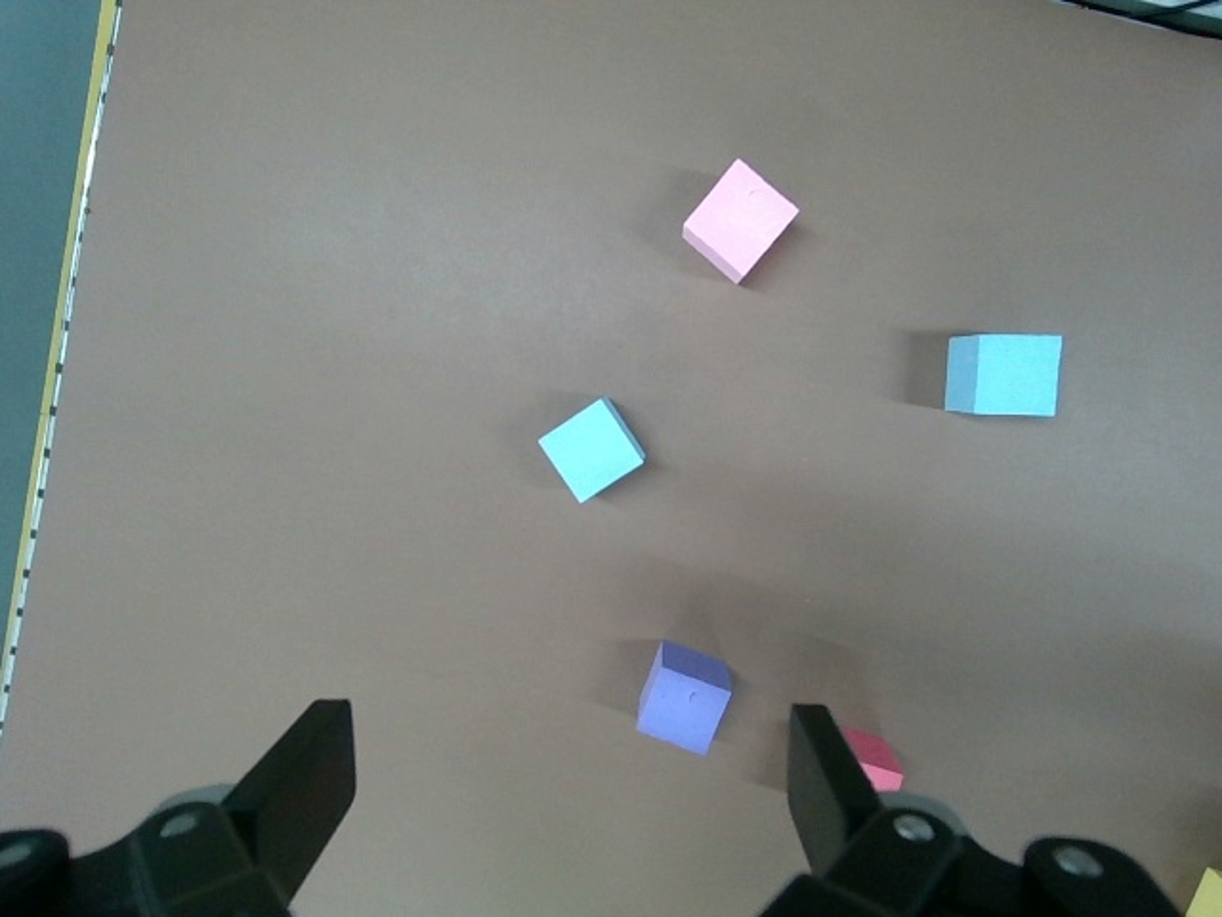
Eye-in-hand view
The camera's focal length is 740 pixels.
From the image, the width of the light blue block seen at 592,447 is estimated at 64 millimetres.
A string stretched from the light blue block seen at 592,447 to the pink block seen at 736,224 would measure 199 millimetres.
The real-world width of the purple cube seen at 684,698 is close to 66 millimetres.
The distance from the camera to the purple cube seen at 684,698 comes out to 599 millimetres.
